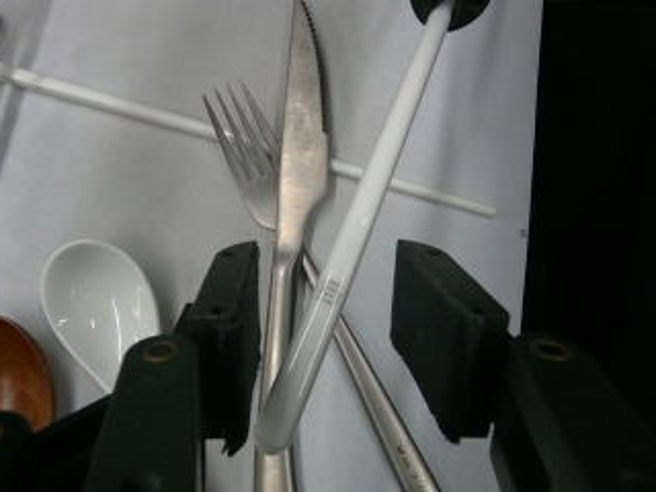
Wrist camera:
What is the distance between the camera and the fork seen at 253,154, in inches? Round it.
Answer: About 8 inches
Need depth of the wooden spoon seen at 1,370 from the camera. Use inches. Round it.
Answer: About 6 inches
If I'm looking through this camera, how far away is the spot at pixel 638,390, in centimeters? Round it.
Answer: About 20 centimeters
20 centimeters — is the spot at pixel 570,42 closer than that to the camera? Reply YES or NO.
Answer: NO
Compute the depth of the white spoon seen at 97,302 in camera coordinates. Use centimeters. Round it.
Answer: About 17 centimeters
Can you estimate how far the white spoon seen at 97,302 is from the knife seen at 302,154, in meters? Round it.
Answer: About 0.10 meters
